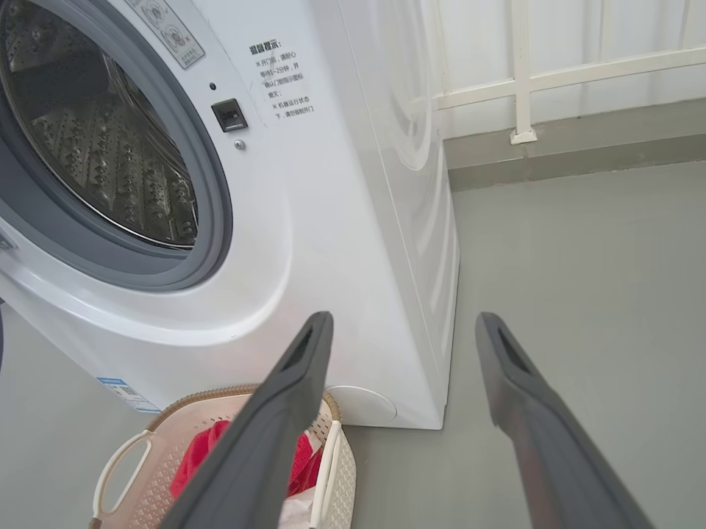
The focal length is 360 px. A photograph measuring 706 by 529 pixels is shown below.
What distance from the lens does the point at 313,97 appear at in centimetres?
26.2

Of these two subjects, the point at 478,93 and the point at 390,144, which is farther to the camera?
the point at 478,93

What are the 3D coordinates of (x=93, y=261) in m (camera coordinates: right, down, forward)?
(-0.321, -0.003, 0.490)

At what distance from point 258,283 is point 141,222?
411 millimetres

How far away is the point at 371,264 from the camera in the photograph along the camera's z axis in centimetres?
33.0

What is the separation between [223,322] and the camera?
472 mm

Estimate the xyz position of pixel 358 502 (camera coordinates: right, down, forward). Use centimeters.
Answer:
(0.8, 31.7, 46.1)

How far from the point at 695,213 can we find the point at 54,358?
1.630m

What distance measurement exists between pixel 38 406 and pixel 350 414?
2.825ft

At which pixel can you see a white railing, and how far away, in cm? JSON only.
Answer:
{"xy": [627, 65], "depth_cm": 97.2}

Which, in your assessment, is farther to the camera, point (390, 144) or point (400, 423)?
point (400, 423)

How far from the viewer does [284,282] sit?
0.378 m

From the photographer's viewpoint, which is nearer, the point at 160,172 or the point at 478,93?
the point at 160,172

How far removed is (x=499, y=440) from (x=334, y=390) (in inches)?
9.13

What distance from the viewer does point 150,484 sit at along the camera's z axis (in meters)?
0.496

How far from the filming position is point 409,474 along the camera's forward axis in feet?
1.516

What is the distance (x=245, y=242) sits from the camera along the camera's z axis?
1.269ft

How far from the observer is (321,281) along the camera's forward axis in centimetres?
36.0
